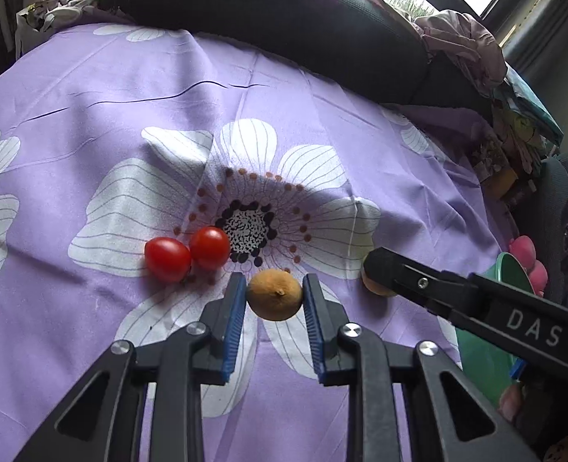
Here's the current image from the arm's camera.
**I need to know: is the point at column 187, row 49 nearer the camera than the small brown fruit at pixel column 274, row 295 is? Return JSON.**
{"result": false}

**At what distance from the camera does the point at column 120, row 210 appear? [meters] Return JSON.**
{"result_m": 0.130}

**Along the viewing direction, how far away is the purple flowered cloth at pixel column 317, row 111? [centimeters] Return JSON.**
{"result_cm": 32.0}

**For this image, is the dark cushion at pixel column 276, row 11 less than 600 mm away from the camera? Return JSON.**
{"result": true}

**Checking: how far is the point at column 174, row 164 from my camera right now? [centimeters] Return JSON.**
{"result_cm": 16.2}

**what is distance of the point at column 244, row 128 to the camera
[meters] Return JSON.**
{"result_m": 0.222}

